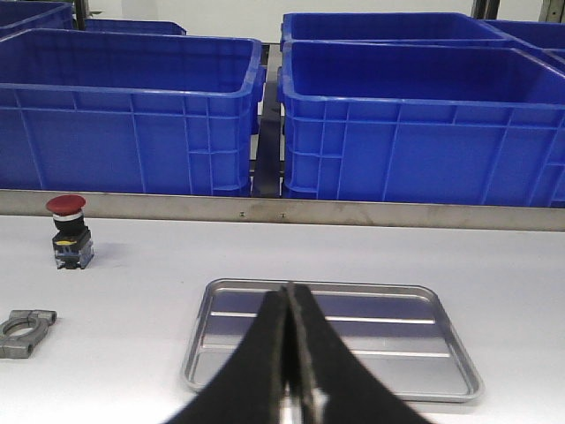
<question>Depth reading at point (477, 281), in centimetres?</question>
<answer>About 47.1cm.</answer>
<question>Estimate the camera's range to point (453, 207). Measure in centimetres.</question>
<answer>About 56.7cm.</answer>
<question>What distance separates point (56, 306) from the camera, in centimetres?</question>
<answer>About 41.3cm.</answer>
